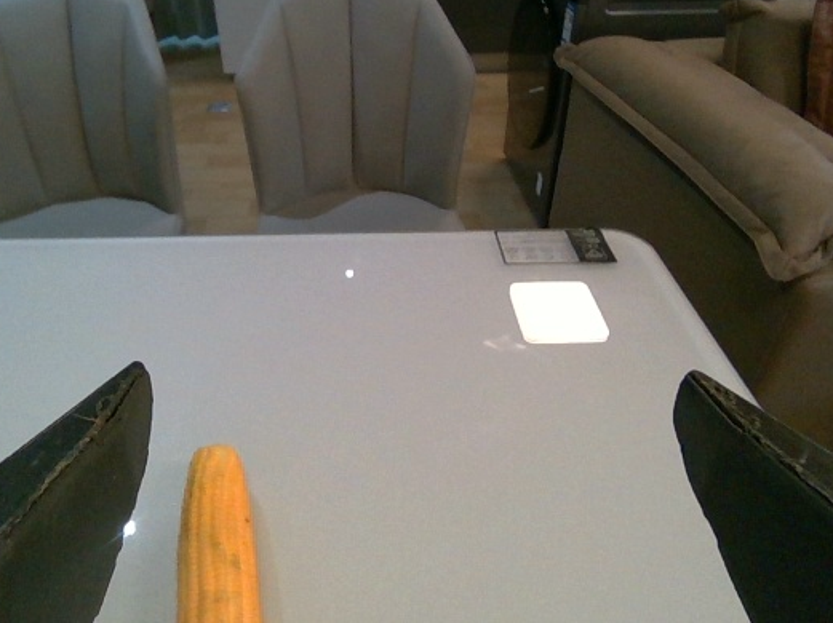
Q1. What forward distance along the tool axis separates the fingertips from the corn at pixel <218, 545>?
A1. About 16.9cm.

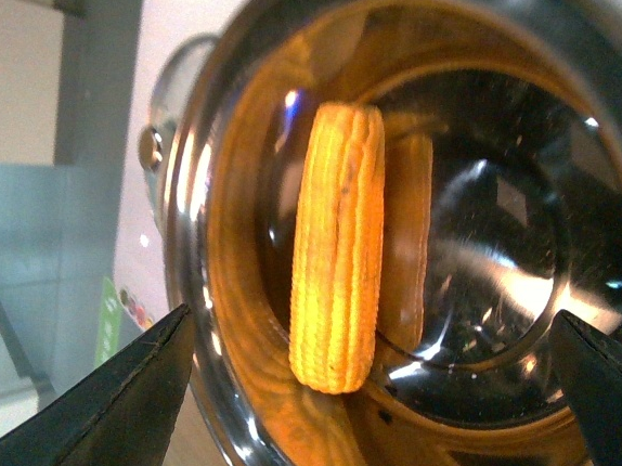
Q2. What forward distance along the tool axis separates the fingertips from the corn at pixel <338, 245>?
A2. About 10.7cm.

